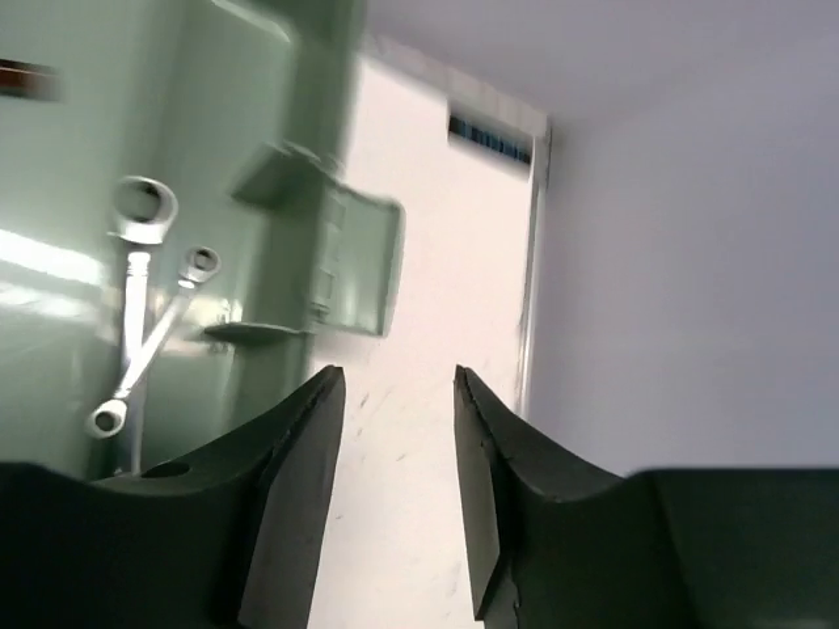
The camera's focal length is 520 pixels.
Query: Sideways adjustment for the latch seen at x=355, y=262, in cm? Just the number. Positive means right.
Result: -3.5
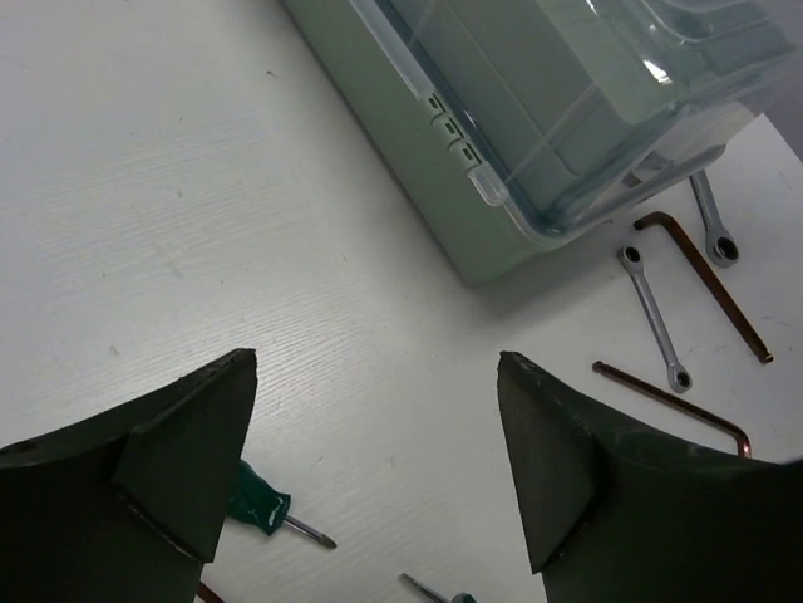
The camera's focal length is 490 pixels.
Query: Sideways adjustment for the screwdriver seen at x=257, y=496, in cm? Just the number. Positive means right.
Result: -7.0
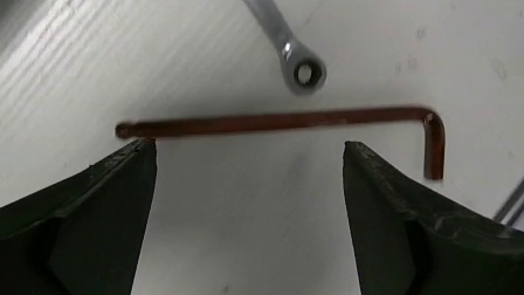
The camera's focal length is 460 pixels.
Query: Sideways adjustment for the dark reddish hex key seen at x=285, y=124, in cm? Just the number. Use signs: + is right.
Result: +1.5
